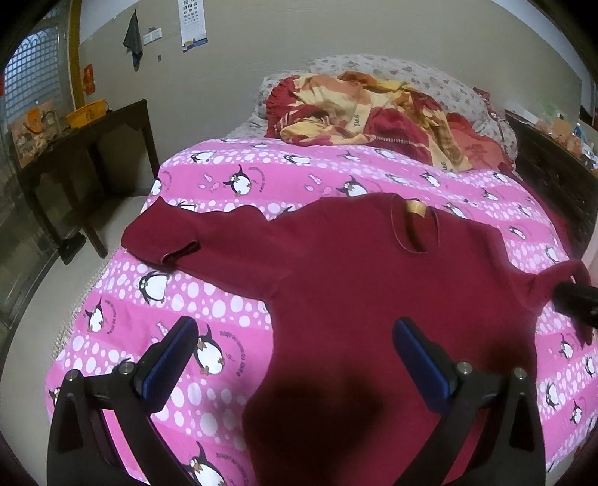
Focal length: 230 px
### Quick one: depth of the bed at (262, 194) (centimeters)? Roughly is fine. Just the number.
36

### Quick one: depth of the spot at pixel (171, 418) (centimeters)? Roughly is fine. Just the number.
16

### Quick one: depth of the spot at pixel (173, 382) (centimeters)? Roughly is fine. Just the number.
7

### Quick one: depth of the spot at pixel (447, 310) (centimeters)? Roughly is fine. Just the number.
22

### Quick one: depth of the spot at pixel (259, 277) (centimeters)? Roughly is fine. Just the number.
28

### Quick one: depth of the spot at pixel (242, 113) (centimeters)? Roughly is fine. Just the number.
120

